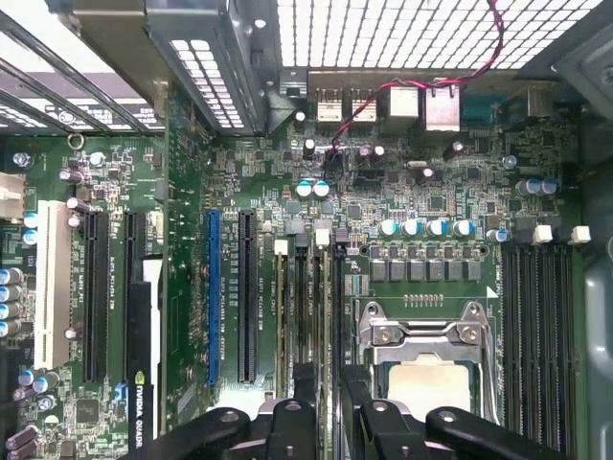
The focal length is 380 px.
what's the real distance the motherboard at 450,201 to the CPU socket at 421,360
No need to be exact.
Roughly 0.09m.
how far is it point 360,238 to point 547,335
No need to be exact.
Roughly 0.11m.
How far off is point 62,247 from whoever took this picture? No need to be exact.
Roughly 0.20m.
how far between point 472,406 and point 62,247
No need to be exact.
Roughly 0.23m.
Camera-to-point 547,335 range? No need to be exact.
Roughly 0.20m.
Which is the more distant of point 472,406 and point 182,213?
Point 472,406.
Distance of the motherboard at 450,201 from the lens? No need to be exact.
Roughly 0.21m.
distance from camera to the CPU socket at 421,360? No need to be exact.
Roughly 0.20m.
